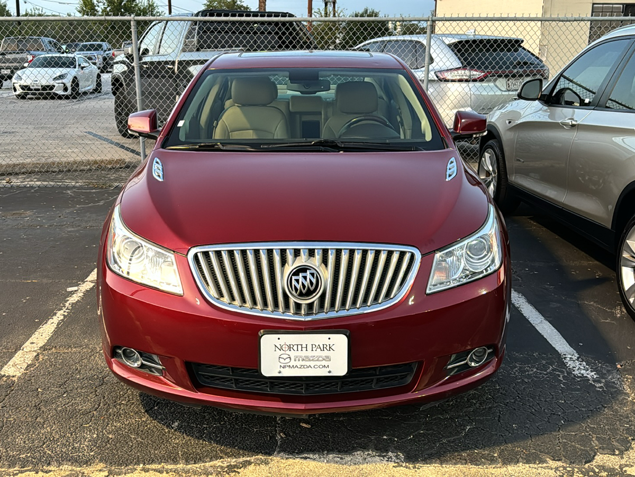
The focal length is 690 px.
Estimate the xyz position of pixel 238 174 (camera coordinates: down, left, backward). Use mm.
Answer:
(-288, 358, -3122)

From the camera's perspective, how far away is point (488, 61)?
8.70 metres

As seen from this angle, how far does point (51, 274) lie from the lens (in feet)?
15.8

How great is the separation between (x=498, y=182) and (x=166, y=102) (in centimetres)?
467

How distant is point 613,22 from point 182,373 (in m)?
19.2

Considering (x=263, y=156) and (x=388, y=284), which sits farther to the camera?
(x=263, y=156)

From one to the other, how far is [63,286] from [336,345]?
277 centimetres

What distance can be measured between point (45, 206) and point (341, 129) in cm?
424

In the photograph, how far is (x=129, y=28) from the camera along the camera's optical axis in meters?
29.5

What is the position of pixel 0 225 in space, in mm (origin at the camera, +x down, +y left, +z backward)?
(-115, 2810, -6111)

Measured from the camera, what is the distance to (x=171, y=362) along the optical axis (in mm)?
2546

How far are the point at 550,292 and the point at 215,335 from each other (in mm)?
2826

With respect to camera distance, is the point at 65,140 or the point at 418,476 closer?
the point at 418,476

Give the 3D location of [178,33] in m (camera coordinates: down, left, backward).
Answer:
(-2.82, 1.92, -9.48)

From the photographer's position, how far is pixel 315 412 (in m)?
2.49

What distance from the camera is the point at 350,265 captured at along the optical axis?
8.18 ft

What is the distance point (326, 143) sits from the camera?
11.8 ft

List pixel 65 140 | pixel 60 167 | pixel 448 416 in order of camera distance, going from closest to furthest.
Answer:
pixel 448 416 < pixel 60 167 < pixel 65 140

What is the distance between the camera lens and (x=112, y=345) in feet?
8.75

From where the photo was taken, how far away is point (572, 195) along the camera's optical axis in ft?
15.7

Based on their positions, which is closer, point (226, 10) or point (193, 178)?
point (193, 178)

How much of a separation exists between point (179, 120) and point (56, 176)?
5.27m

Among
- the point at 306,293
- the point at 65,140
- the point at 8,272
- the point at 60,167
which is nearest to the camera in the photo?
the point at 306,293
